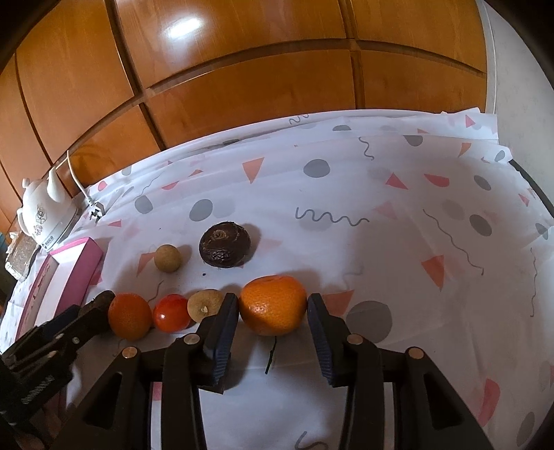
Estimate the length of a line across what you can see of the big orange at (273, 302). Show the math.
Physical size ≈ 3.5 cm
Opposite edges: (273, 275), (273, 336)
Apparent size = 336 - 275 = 61 px
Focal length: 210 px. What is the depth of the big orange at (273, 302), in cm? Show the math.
Depth = focal length * physical size / apparent size = 210 * 3.5 / 61 = 12.0 cm
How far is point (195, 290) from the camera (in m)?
0.162
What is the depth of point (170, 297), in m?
0.135
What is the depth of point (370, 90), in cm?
27.7
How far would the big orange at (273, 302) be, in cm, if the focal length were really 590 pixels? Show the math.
Depth = focal length * physical size / apparent size = 590 * 3.5 / 61 = 33.9 cm
